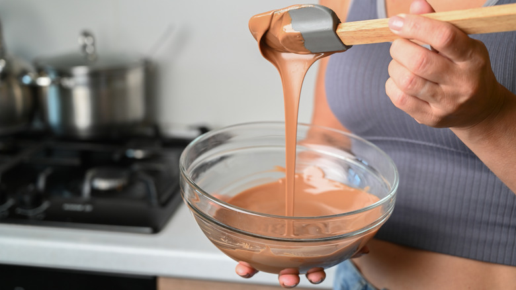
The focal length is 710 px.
What's the depth of the pot lid located at x=88, y=59 in this frame? Report lengths in metres.
1.24

What's the depth of the saucepan located at x=90, y=92 in this frame? Report lengths in metres.
1.23

What's the depth of the gray silicone spatula head located at x=317, y=28 in this frame? Report lengths in metres.
0.67

What's the depth of pixel x=51, y=152 in this frame? Report lengths in metres.
1.28

What's the depth of pixel x=436, y=140 in this frame? Report lengths in metres.
0.81

What's the depth of pixel x=175, y=53 in this frame? Report lengths in metres.
1.35

How far off is the gray silicone spatula head located at x=317, y=28 from the pot lid located at x=88, y=59? Report lengths in metres.
0.67

